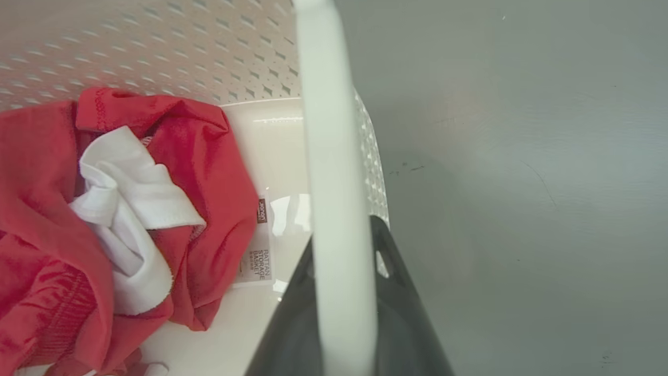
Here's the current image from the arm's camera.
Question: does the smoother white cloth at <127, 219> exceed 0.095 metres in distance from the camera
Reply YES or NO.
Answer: YES.

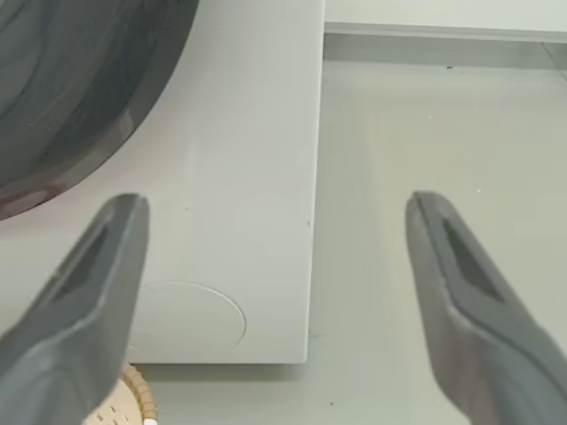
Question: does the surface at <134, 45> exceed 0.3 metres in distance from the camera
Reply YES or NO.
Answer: YES.

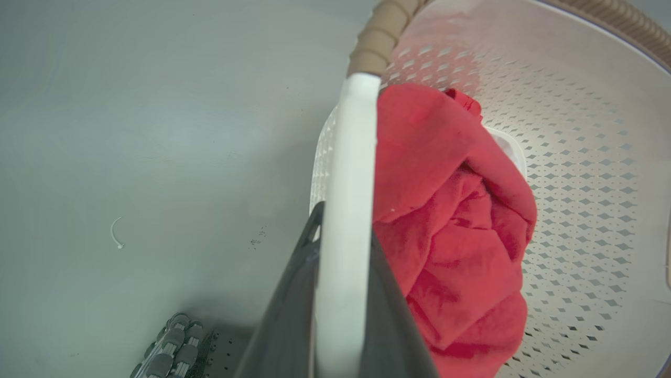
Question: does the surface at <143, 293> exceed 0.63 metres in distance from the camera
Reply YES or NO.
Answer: NO.

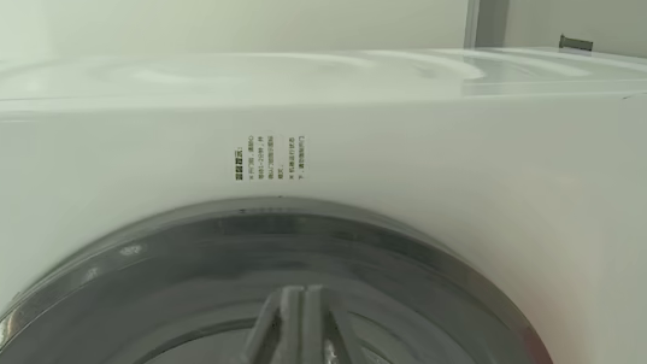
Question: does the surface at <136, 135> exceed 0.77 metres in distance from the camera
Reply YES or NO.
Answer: NO.

